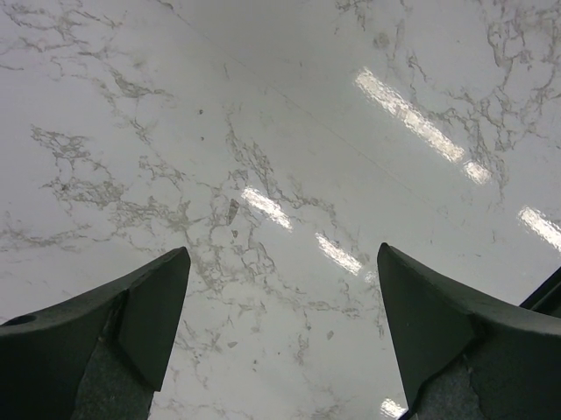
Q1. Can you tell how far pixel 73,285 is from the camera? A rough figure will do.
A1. The camera is 34 cm from pixel 73,285.

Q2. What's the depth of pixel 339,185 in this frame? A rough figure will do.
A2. Roughly 32 cm from the viewpoint.

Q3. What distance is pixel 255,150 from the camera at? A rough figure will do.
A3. It's about 31 cm away.

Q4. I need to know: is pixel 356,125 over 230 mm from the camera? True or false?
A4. True

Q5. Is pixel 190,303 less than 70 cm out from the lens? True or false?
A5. True

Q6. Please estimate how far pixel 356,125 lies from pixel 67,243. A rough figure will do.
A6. Estimated: 29 cm.

